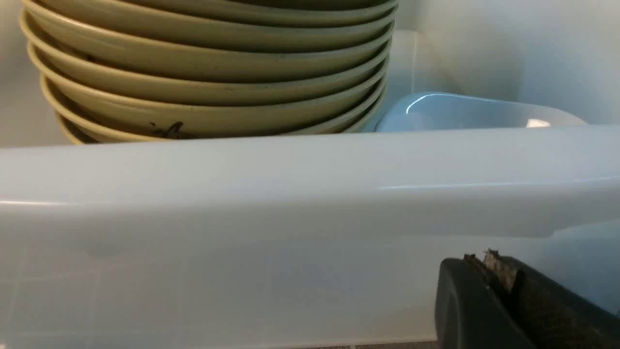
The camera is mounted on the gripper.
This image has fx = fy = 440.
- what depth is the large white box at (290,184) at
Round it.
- 0.13 metres
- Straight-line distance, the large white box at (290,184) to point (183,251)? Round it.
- 0.04 metres
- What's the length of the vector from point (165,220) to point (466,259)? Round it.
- 0.08 metres
